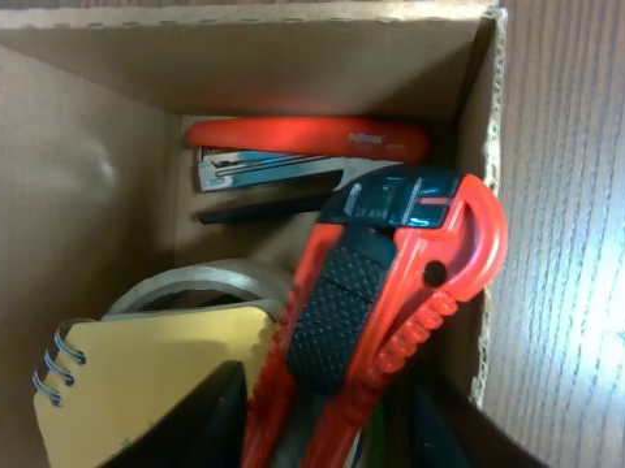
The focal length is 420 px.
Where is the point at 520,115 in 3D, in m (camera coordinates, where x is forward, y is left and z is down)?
(0.169, -0.084, -0.048)

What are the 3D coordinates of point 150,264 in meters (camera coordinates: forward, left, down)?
(0.197, 0.075, 0.014)

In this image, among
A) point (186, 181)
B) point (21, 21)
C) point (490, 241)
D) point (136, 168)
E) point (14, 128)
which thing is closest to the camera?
point (490, 241)

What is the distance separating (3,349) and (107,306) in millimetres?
43

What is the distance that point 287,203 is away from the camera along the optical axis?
0.593ft

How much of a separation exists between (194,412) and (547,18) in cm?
18.8

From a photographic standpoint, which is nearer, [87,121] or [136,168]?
[87,121]

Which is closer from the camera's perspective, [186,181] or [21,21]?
[21,21]

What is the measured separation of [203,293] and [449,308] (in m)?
0.074

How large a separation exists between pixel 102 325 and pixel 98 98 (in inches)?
3.55

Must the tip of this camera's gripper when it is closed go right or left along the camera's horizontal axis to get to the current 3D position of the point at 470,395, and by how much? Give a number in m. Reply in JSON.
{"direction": "right", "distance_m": 0.030}

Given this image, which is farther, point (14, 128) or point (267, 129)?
point (267, 129)

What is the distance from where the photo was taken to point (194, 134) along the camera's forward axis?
7.18 inches

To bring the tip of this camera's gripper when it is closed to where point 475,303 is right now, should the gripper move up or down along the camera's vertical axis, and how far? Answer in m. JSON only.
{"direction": "up", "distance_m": 0.019}

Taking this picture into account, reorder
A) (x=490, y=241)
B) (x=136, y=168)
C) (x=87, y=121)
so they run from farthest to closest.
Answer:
1. (x=136, y=168)
2. (x=87, y=121)
3. (x=490, y=241)

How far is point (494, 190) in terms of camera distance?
8.0 centimetres

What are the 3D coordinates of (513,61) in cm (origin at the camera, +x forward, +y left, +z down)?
(16.9, -8.2, -7.0)

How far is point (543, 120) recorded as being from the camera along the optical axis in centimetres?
16.7

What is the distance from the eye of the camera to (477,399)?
0.082 meters

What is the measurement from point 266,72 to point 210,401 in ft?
0.302

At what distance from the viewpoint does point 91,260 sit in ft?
0.541

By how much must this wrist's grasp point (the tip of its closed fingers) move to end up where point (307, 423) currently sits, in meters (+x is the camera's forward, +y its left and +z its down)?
(-0.007, 0.003, 0.006)

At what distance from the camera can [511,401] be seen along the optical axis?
17.3 cm

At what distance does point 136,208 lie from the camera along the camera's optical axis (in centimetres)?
18.5

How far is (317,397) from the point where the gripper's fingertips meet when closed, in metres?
0.009

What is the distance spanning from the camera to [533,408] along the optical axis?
171mm

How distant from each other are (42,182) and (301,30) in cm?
10.2
